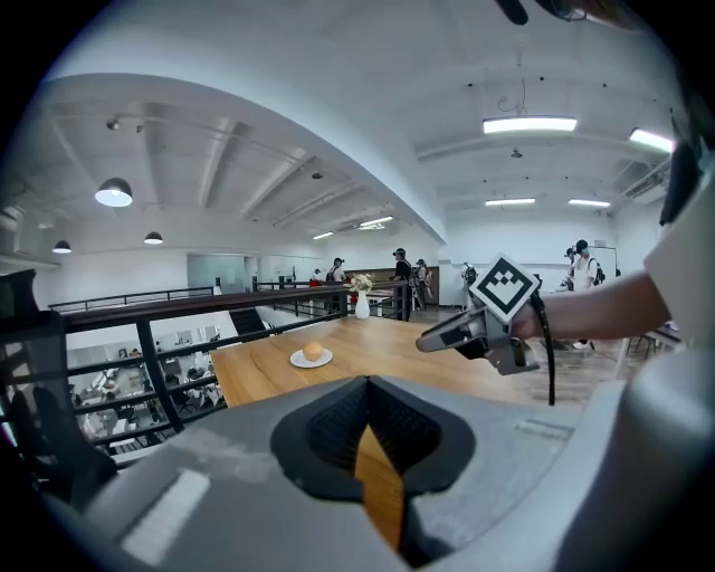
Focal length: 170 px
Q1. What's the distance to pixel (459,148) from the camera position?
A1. 216 cm.

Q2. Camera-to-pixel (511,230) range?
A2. 356 cm.

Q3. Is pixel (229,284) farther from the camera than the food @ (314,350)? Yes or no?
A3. Yes.

